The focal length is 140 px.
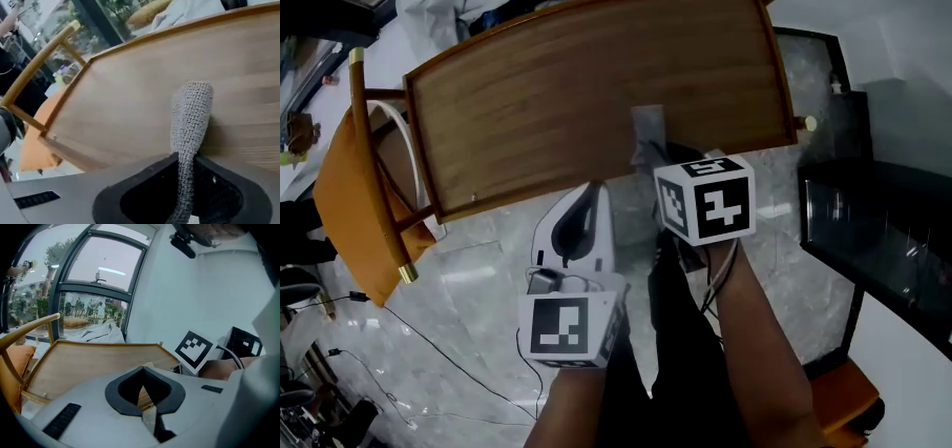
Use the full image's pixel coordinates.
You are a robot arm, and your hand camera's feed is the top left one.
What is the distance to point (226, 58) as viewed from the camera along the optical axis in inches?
5.83

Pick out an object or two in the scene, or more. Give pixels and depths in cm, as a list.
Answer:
- narrow strip (188,118): 10.3 cm

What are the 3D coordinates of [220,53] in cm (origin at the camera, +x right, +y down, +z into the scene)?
(10.6, -7.7, 15.8)

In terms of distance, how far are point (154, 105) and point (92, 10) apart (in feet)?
3.154

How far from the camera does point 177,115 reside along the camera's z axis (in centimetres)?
11.0

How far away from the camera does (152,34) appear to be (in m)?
0.290

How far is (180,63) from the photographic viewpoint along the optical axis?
7.82 inches

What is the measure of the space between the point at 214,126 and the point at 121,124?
12.8cm

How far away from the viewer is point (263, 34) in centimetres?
12.3

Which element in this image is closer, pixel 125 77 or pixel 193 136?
pixel 193 136

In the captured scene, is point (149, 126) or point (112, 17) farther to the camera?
point (112, 17)

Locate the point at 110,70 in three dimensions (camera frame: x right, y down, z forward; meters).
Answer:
(-0.071, -0.094, 0.333)

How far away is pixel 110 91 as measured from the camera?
27.8 cm

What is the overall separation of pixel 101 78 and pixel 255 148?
1.087 ft

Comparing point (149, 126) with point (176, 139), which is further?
point (149, 126)

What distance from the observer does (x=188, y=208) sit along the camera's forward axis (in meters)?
0.093

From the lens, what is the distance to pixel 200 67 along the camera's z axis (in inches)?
6.61

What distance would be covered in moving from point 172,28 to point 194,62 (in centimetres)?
12.3
